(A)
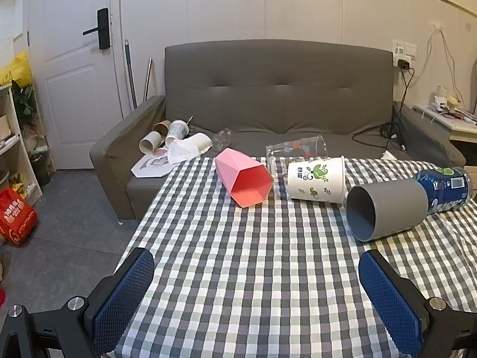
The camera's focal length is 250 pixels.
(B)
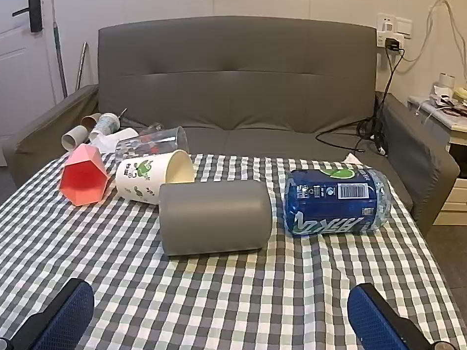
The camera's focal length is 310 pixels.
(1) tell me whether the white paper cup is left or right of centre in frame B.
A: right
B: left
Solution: B
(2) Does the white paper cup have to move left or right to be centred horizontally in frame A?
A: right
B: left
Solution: B
